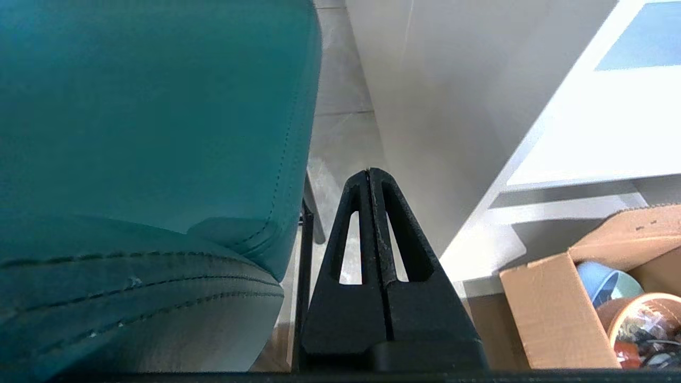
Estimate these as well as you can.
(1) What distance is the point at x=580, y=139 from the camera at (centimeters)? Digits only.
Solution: 38.8
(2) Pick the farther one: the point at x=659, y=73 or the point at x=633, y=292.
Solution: point at x=633, y=292
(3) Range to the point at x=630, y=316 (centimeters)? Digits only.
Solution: 53.3
